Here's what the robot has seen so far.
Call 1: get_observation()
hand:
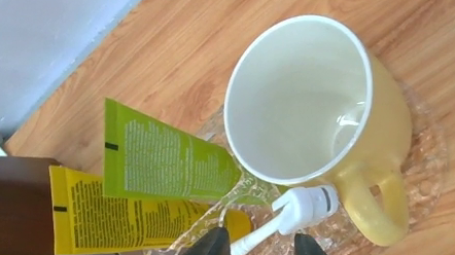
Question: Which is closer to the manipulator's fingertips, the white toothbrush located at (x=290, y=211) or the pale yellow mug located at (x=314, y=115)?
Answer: The white toothbrush

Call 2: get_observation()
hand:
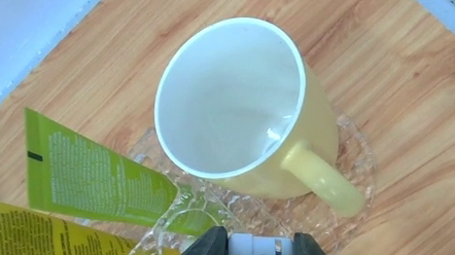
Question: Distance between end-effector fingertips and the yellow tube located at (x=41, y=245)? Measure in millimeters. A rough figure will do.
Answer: Roughly 120 mm

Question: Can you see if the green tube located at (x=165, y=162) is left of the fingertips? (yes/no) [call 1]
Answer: Yes

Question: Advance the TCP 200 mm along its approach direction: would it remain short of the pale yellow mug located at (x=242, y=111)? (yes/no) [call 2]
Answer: No

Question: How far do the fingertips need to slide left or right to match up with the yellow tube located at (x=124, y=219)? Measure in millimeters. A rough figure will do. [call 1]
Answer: Left 77 mm

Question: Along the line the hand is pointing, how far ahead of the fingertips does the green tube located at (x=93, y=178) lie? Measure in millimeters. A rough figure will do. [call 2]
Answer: Roughly 49 mm

